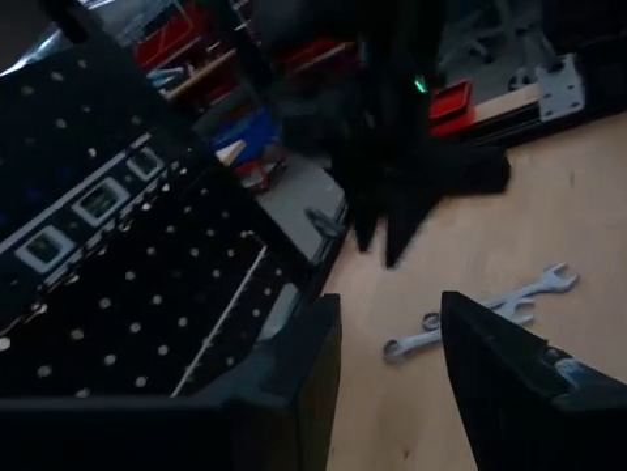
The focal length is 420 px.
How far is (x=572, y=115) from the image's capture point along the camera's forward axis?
19.07 inches

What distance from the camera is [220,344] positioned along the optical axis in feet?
1.423

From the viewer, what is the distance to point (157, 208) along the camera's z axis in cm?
42.8

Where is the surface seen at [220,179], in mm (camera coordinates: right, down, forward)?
(-105, -63, 495)

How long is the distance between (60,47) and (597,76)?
1.852 feet

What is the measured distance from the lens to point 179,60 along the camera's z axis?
13.986 feet

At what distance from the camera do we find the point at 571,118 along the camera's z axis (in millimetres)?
488

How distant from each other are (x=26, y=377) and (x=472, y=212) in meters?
0.441

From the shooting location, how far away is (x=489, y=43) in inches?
122.34

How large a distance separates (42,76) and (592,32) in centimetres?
54.3

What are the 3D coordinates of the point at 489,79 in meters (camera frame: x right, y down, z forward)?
(1.180, -1.050, 2.728)

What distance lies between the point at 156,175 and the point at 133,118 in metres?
0.060

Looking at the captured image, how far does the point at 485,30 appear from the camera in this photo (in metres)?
3.025

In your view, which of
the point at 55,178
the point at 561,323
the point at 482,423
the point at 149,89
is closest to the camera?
the point at 482,423

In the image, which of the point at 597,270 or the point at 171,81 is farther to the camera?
the point at 171,81

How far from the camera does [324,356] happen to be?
74 mm

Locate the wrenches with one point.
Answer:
[511,312]

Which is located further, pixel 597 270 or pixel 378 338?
pixel 378 338
